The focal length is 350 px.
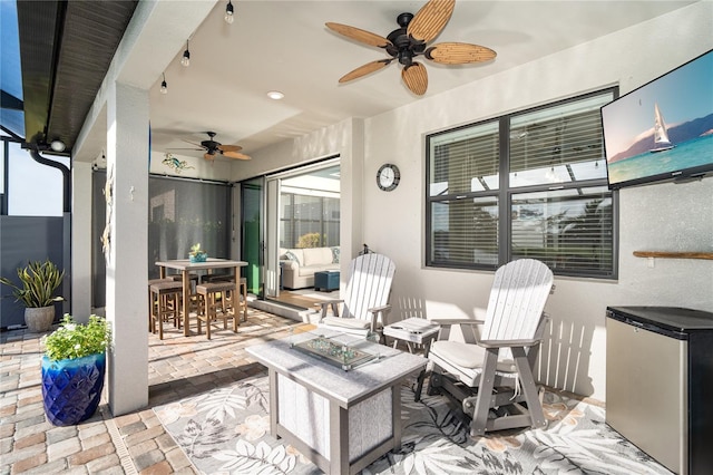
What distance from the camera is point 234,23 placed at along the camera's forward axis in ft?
8.22

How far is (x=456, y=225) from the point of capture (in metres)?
3.73

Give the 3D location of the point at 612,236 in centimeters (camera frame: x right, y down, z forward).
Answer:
(202, 0, 274)

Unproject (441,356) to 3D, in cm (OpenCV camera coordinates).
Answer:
(62, 86, 250)

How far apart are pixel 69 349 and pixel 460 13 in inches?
139

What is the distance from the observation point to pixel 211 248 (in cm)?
685

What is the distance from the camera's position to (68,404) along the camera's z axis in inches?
90.5

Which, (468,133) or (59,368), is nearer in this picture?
(59,368)

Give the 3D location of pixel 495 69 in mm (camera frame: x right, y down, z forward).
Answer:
(1284, -1553, 3205)

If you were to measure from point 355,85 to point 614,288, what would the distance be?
289 centimetres

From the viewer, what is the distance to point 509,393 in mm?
2402

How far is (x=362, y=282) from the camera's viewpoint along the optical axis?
12.4 feet

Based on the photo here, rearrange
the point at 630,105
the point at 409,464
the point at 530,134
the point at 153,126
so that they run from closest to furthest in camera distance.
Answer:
the point at 409,464 < the point at 630,105 < the point at 530,134 < the point at 153,126

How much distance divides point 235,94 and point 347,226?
198cm

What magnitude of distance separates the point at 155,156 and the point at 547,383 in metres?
6.72

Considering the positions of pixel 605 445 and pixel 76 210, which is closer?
pixel 605 445

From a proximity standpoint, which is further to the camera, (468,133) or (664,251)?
(468,133)

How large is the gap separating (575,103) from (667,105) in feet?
2.89

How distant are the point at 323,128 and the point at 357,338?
324 centimetres

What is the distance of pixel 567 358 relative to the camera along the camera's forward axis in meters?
2.88

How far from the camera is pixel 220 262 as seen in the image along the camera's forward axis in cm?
491

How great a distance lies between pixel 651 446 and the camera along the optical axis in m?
1.98

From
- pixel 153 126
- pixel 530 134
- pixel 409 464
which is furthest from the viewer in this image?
pixel 153 126
